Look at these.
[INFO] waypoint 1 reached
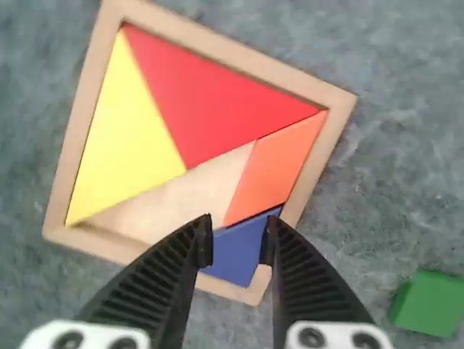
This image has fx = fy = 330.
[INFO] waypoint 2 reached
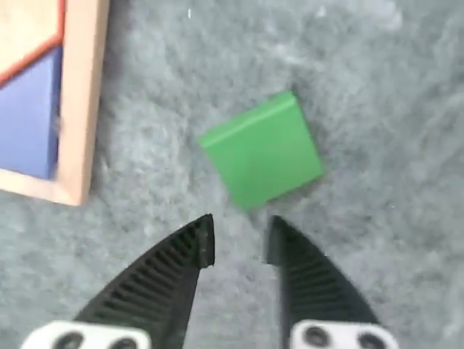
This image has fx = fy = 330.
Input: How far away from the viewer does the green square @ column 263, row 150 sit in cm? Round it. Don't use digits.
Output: thirteen centimetres
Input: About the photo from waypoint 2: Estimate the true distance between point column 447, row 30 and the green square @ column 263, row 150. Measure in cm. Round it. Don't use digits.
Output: eight centimetres
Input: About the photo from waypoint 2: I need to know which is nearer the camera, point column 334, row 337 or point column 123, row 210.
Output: point column 334, row 337
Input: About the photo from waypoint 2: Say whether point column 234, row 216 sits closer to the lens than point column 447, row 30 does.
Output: no
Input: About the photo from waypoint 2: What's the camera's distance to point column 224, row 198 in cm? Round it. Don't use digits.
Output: fifteen centimetres
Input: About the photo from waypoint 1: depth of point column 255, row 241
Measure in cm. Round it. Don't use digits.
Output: eighteen centimetres
